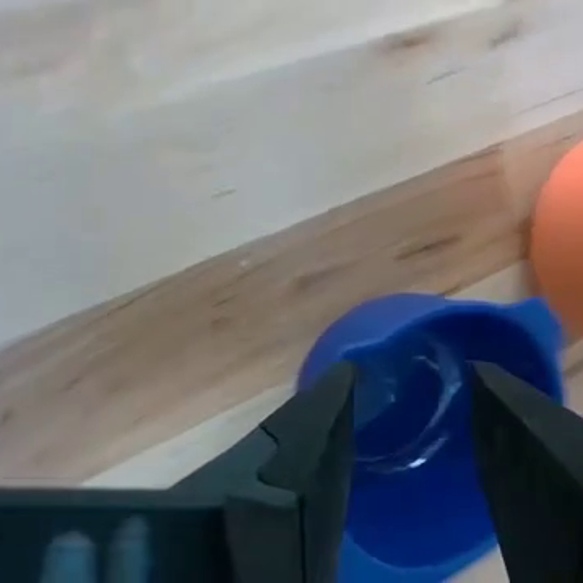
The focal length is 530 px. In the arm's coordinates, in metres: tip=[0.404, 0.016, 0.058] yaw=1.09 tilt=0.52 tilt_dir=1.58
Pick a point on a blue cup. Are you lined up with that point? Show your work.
Blue cup: pixel (440, 528)
Spot straight below the gripper: (315, 336)
Error right in the picture: about 0.028 m
Error up in the picture: about -0.055 m
Picture right, in the arm's axes = (cos(yaw), sin(yaw)) = (cos(1.09), sin(1.09)) = (0.462, 0.887)
Picture up, in the arm's axes = (-sin(yaw), cos(yaw)) = (-0.887, 0.462)
Move = error right * picture right + error up * picture up = 0.028 * (0.462, 0.887) + (-0.055) * (-0.887, 0.462) = (0.062, -0.001) m
New position = tip + move = (0.404, 0.016) + (0.062, -0.001) = (0.466, 0.015) m
Length of the move = sqrt(0.062^2 + (-0.001)^2) = 0.062 m
Lined up (within 0.02 m)? 0.062 >= 0.02, so no
